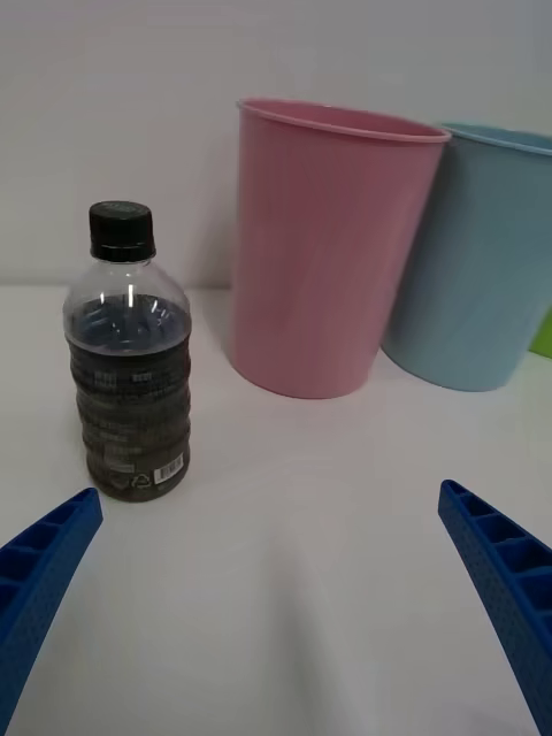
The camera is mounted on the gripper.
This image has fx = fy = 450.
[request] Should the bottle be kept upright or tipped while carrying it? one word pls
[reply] Upright
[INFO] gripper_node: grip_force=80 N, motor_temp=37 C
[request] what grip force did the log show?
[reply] 80 N
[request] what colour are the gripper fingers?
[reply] The gripper fingers are blue.
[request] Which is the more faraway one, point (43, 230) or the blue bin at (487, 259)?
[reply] point (43, 230)
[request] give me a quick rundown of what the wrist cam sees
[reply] A plastic bottle of dark liquid stands on a white surface, with a row of colored bins to its right and a pale wall behind. The gripper's two fingers show at the lower left and right edges, and there's nothing between them.
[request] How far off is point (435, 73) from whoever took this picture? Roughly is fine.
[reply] 47 centimetres
